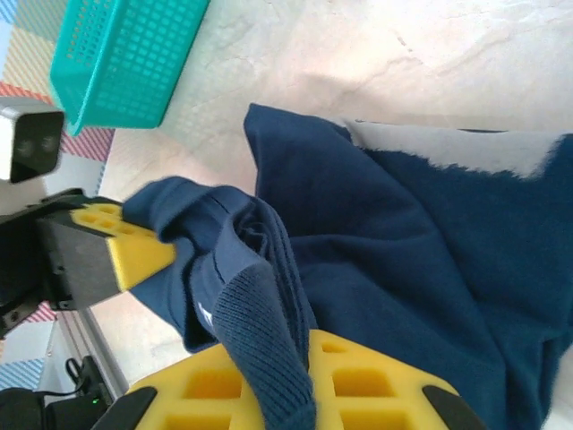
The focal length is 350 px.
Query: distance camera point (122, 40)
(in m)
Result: I'd say 0.384 meters.
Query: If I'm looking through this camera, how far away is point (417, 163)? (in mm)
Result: Roughly 205 millimeters.
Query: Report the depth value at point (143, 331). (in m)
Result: The depth is 0.444 meters.
